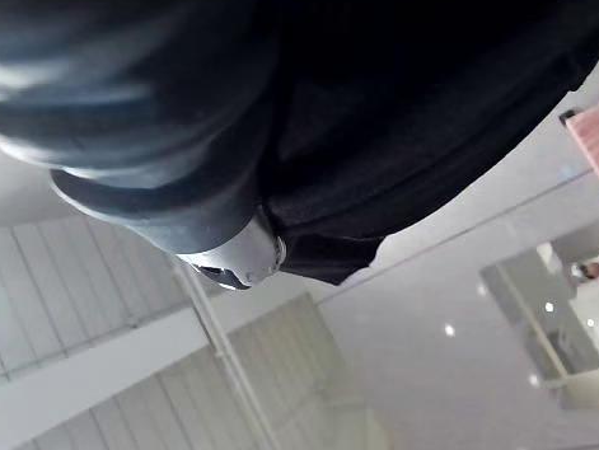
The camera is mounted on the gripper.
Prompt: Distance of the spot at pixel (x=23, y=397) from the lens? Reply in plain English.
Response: The spot at pixel (x=23, y=397) appears at a camera distance of 1737 mm.

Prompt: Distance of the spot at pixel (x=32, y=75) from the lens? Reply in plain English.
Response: The spot at pixel (x=32, y=75) appears at a camera distance of 90 mm.

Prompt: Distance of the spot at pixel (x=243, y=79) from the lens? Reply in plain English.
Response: The spot at pixel (x=243, y=79) appears at a camera distance of 103 mm.

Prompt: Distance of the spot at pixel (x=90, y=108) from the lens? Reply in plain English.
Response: The spot at pixel (x=90, y=108) appears at a camera distance of 99 mm.

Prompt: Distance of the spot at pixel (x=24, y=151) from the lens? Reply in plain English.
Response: The spot at pixel (x=24, y=151) appears at a camera distance of 117 mm.

